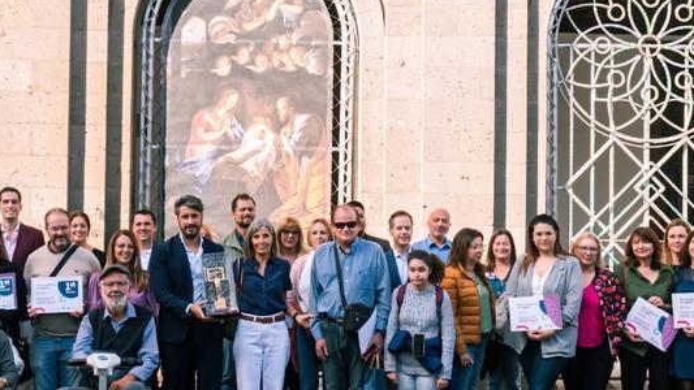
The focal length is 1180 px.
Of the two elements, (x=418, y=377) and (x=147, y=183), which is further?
(x=147, y=183)

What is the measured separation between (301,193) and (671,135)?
405cm

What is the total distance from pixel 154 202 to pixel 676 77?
5.69 meters

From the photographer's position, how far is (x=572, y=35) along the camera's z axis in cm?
1273

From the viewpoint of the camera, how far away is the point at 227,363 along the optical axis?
9.66 meters

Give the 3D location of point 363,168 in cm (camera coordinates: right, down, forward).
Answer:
(17, -27, 1209)

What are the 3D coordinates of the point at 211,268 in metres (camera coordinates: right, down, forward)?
(-0.99, 0.54, 8.62)

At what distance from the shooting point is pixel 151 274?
8.54 metres

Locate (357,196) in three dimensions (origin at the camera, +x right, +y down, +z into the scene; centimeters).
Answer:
(10, 2, 1213)

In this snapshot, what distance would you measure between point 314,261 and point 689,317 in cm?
282

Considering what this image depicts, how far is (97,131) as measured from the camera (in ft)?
38.4

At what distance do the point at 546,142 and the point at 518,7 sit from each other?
1424 mm

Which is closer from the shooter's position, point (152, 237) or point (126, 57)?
point (152, 237)

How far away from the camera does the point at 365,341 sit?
28.5 ft

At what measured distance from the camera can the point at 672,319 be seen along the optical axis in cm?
900

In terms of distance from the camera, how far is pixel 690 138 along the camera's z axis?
12762 millimetres

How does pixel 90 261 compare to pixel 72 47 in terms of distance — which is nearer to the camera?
pixel 90 261

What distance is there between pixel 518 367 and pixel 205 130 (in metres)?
4.02

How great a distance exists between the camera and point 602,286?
30.2 feet

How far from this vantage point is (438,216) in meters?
10.1

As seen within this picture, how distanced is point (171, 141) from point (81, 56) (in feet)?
4.09
